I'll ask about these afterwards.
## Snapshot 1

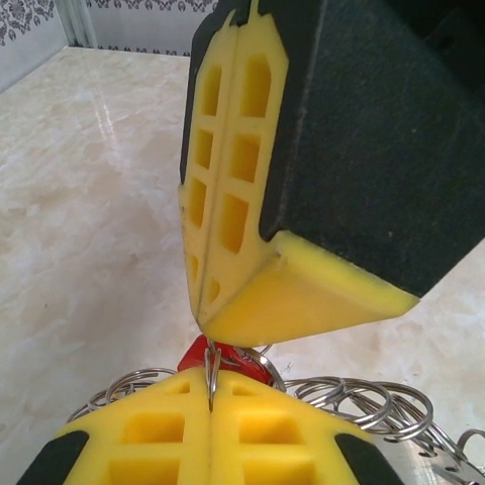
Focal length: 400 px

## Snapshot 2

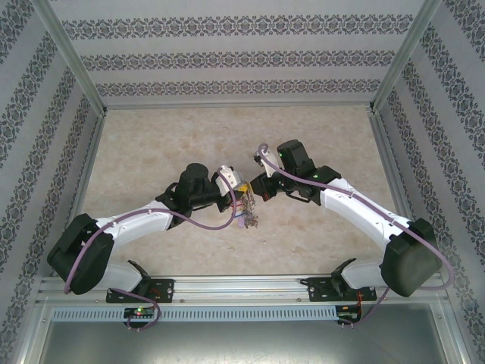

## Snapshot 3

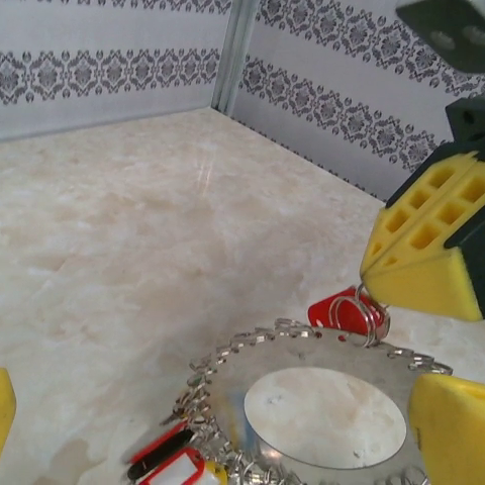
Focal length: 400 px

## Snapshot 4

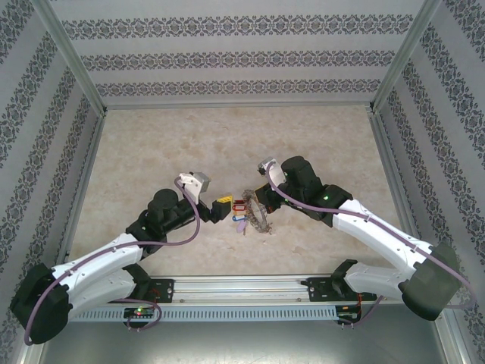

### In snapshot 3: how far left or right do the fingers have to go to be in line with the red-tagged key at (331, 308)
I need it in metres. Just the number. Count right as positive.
0.056

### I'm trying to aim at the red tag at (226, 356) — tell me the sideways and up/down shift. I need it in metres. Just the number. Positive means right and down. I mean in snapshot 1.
0.003, -0.004

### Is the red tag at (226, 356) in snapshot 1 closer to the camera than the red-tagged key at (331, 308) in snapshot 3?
yes

